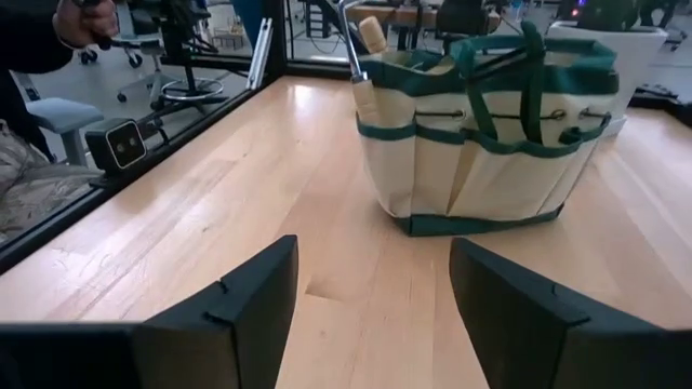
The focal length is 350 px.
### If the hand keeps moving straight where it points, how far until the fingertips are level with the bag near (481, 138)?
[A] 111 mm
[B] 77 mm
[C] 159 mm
[C]

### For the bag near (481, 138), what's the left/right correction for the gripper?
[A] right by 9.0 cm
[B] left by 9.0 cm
[A]

